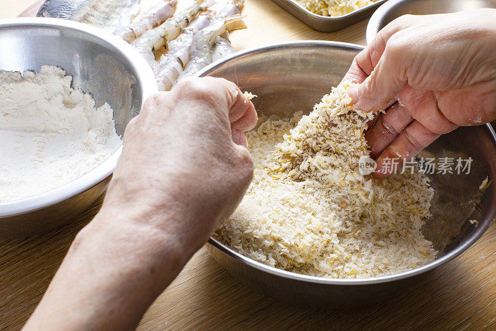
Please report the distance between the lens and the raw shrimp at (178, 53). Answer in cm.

about 52.6 cm

